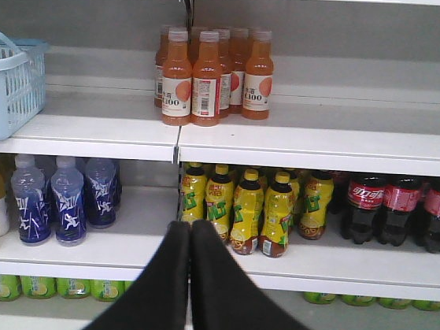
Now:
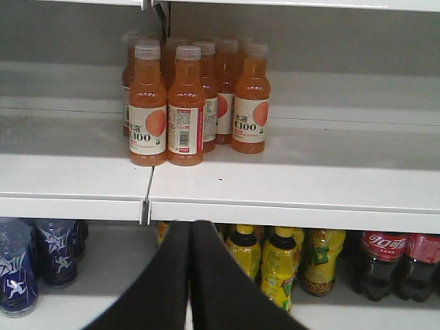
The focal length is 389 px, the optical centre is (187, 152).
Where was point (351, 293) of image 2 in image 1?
[339, 238]
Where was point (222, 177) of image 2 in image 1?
[234, 133]
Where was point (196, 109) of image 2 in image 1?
[214, 81]
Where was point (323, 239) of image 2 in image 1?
[315, 189]
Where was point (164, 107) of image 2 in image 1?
[189, 79]
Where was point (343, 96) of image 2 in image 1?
[336, 77]
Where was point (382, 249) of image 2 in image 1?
[363, 199]
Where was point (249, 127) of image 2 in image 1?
[256, 97]
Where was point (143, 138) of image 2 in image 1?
[173, 102]
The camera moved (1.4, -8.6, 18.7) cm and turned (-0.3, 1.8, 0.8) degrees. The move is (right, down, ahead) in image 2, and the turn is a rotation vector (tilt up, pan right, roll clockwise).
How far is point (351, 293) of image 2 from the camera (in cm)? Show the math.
In image 1: (339, 238)
Lens distortion: small
With the camera's turn undone = (339, 238) rotated by (0.3, -1.8, -0.8) degrees = (326, 233)
Disparity in y = 233 - 293 = -60 px
Pixels from centre = 233 - 152 = 81 px
Depth = (focal length · move down - pixels from centre · move ahead) / disparity = (389 · (-8.6) - 81 · 18.7) / (-60) = (-3345.4 - 1514.7) / (-60) = -4860.1 / (-60) = 81.0 cm
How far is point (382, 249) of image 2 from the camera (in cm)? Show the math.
In image 1: (363, 199)
Lens distortion: small
With the camera's turn undone = (363, 199) rotated by (0.3, -1.8, -0.8) degrees = (349, 194)
Disparity in y = 194 - 249 = -55 px
Pixels from centre = 194 - 152 = 42 px
Depth = (focal length · move down - pixels from centre · move ahead) / disparity = (389 · (-8.6) - 42 · 18.7) / (-55) = (-3345.4 - 785.4) / (-55) = -4130.8 / (-55) = 75.1 cm
